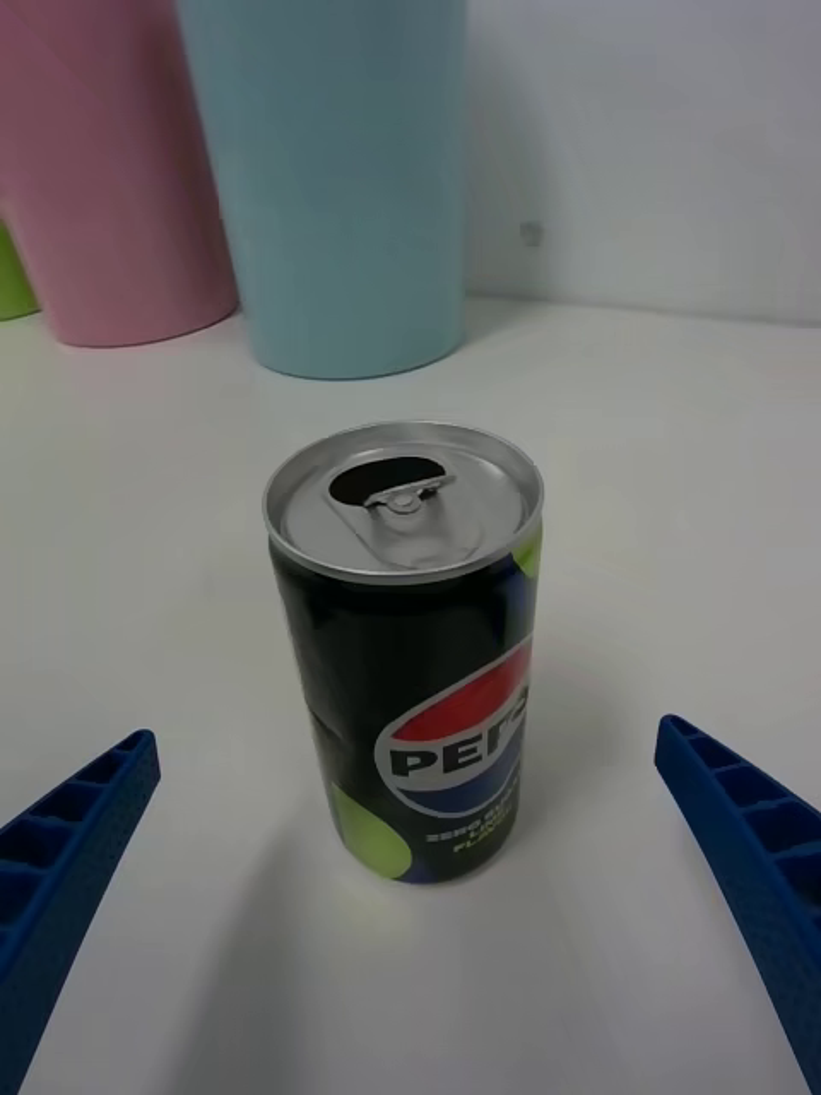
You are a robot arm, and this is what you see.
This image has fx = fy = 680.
### Any idea how wide the aluminum can is? Give it in millimetres.
47mm

### Work out how long the aluminum can is. Give it in millimetres.
111mm

